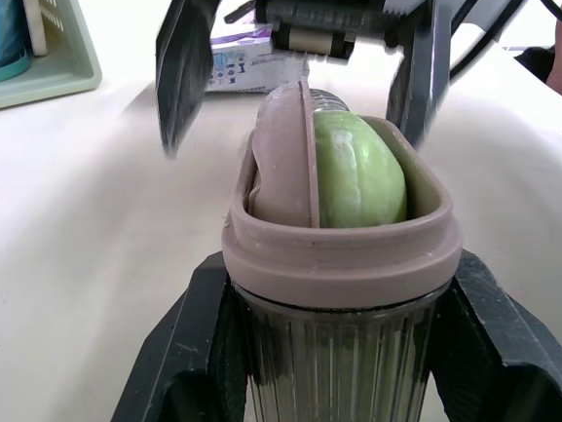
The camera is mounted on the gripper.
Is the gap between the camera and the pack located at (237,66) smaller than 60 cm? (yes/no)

Yes

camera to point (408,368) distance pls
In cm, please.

Relative to the camera, point (408,368) sits at a depth of 6.8 cm.

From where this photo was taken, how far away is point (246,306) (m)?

Measured from the camera, point (246,306) is 0.065 m away.

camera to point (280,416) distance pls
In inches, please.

From where the picture was taken, point (280,416) is about 3.0 in away.

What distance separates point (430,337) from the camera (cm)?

The estimated depth of point (430,337) from the camera is 6.8 cm.

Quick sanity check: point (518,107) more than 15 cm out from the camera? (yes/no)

Yes

